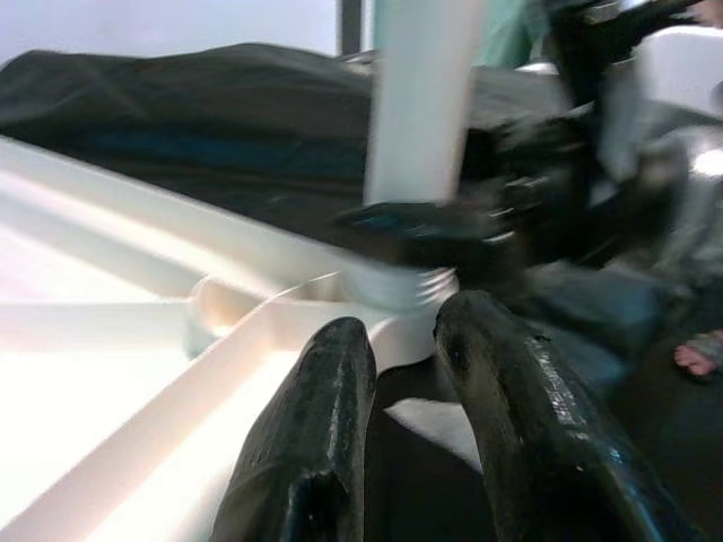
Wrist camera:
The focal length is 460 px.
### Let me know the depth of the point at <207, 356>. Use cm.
Roughly 18.3 cm

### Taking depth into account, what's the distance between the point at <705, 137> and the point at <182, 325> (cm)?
Roughly 23.7 cm

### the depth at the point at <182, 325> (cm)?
Roughly 22.2 cm

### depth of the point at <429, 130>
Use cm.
Roughly 17.4 cm

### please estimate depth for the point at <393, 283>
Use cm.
Roughly 20.2 cm

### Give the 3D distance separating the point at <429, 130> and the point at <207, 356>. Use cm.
Roughly 12.4 cm

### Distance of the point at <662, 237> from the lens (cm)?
Roughly 17.7 cm

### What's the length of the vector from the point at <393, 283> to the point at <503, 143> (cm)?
Roughly 7.4 cm

